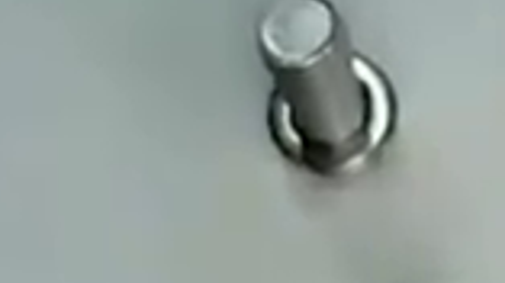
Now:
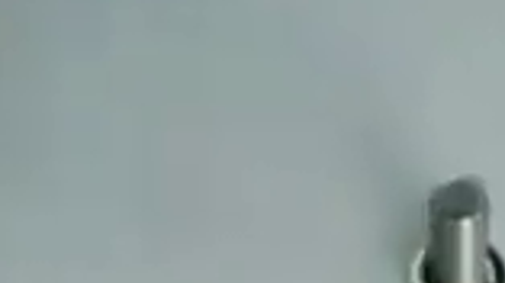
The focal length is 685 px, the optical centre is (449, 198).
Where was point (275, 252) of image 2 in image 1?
[130, 64]
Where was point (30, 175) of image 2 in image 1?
out of view
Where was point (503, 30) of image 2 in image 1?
out of view
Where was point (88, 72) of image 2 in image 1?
out of view
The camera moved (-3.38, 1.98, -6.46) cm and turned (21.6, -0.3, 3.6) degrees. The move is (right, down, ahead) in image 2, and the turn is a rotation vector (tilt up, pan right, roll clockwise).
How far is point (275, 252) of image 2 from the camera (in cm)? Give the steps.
Same point in image 1: (130, 64)
Lens distortion: too large to triangulate
Estimated depth ≈ 27.4 cm
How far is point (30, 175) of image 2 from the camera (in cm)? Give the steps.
Same point in image 1: out of view, so can't triangulate
Estimated depth ≈ 30.0 cm
